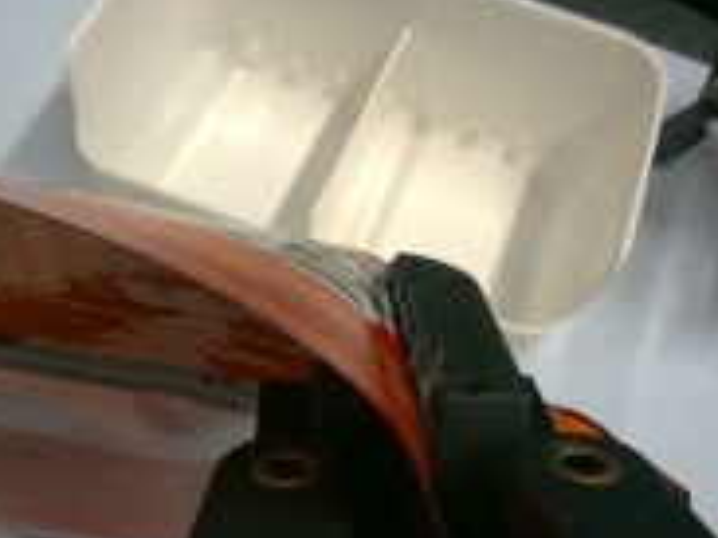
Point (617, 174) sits 15.3 in from the camera.
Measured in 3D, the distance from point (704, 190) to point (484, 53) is 6.0 in.
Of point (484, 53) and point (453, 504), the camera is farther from point (484, 53).
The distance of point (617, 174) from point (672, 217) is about 3.7 in.
